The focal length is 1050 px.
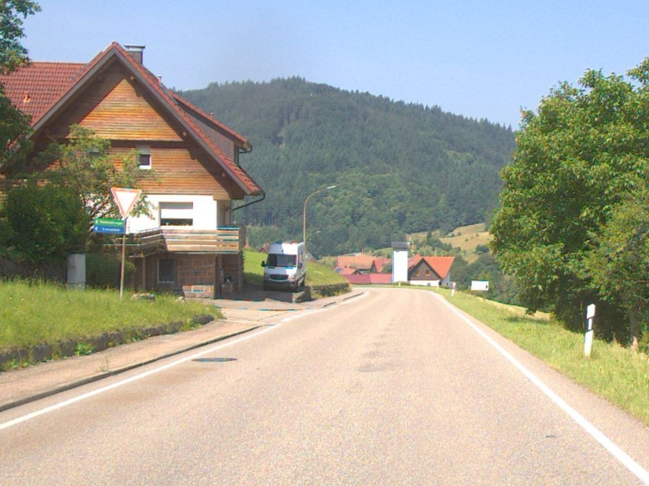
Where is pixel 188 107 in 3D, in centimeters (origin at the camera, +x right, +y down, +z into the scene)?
(-706, -680, 5653)

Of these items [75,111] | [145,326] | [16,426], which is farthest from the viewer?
[75,111]

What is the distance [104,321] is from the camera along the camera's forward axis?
22007mm

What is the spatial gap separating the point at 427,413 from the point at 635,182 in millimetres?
20167

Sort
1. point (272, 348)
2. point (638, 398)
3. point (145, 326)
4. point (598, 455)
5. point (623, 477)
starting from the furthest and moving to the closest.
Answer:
1. point (145, 326)
2. point (272, 348)
3. point (638, 398)
4. point (598, 455)
5. point (623, 477)

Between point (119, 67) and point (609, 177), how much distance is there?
27800mm

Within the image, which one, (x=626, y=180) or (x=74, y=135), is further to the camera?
(x=74, y=135)

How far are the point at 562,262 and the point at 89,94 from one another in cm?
2859

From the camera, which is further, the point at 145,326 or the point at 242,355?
the point at 145,326

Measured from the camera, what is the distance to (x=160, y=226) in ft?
175

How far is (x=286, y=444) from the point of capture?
9501mm

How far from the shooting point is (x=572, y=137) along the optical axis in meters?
31.1

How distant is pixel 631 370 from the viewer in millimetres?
15628

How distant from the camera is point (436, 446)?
9282mm

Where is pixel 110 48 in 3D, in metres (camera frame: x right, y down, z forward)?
(-10.08, -8.83, 51.61)

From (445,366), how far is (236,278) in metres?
42.3

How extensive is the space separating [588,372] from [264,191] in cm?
4646

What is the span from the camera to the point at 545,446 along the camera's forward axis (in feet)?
30.3

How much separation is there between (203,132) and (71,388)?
128ft

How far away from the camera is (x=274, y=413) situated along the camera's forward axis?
1172cm

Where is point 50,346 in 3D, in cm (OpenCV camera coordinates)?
(-462, 170, 1839)

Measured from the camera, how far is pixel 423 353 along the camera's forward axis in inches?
799

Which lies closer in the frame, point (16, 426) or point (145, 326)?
point (16, 426)
